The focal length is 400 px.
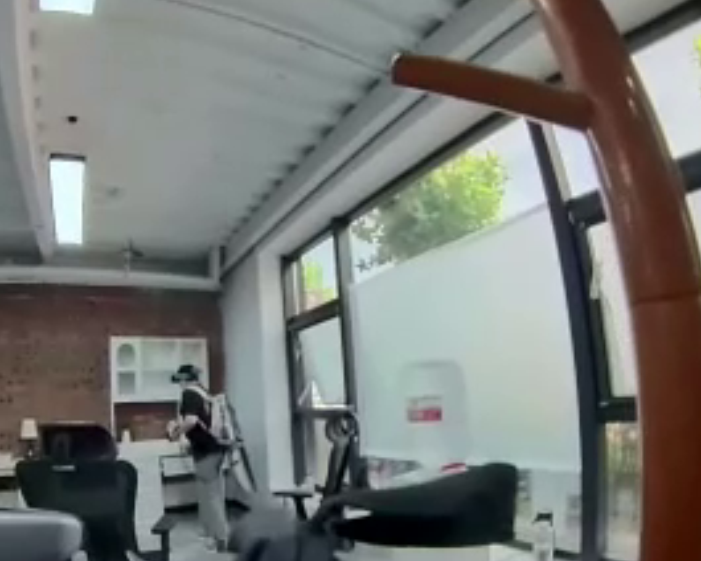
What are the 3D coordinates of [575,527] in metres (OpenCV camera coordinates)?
(1.036, 1.041, 1.462)

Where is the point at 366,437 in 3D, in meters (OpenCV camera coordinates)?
(0.130, 1.114, 2.701)

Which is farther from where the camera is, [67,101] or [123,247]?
[123,247]

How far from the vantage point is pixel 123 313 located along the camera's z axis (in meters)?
3.741

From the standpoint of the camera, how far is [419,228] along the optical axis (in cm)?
253.4

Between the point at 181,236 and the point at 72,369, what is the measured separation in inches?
68.33

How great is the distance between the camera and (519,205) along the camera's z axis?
6.478 ft

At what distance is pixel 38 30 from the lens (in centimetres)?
141.9

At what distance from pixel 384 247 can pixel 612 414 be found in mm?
1756

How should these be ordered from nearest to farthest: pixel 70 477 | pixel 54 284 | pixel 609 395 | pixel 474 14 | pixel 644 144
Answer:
pixel 644 144 → pixel 70 477 → pixel 609 395 → pixel 474 14 → pixel 54 284

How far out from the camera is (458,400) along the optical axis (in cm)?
150.2

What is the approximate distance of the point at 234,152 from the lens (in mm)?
2714

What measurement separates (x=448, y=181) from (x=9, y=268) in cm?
388.5

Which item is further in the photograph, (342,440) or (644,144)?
(342,440)

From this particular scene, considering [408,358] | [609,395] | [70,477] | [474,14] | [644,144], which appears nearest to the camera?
[644,144]

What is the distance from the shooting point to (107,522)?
116.8cm

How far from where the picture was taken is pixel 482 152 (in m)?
2.195

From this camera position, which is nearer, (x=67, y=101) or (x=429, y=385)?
(x=429, y=385)

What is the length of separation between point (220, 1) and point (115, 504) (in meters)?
2.175

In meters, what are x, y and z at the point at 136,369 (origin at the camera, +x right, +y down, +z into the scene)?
(-2.143, 0.842, 3.567)

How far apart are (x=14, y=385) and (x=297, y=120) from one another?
3496 millimetres

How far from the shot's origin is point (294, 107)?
239.7 cm

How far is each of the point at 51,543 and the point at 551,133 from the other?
7.227 ft
